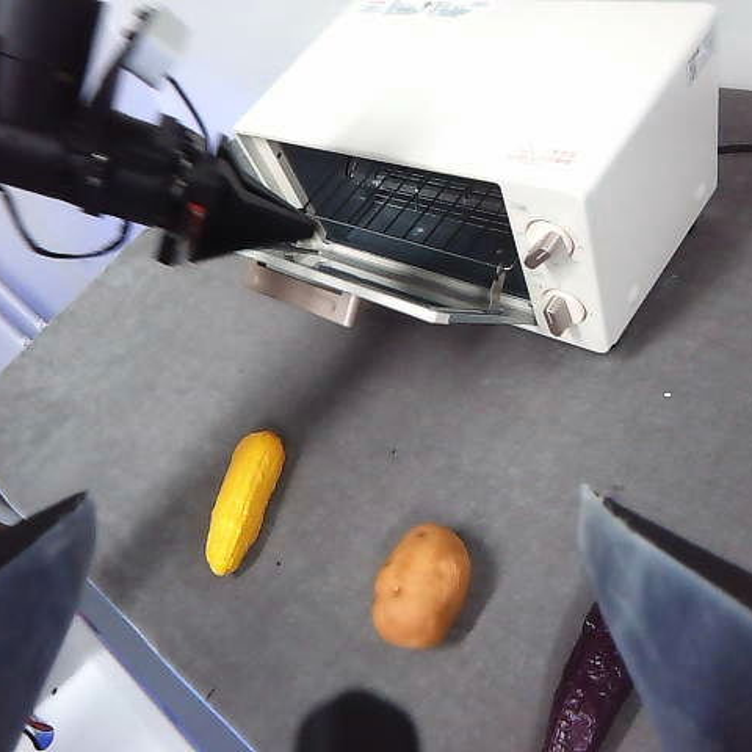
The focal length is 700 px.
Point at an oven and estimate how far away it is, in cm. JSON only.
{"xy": [508, 141], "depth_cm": 49.4}
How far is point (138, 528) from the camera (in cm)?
68.0
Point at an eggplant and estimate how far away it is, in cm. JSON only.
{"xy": [594, 690], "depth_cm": 43.9}
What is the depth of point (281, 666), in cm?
55.0
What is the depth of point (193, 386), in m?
0.767
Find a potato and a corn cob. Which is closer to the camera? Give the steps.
Potato: at (425, 585), depth ~ 49.3 cm
Corn cob: at (245, 498), depth ~ 61.0 cm
Compare the depths: 49.3 < 61.0
Answer: potato
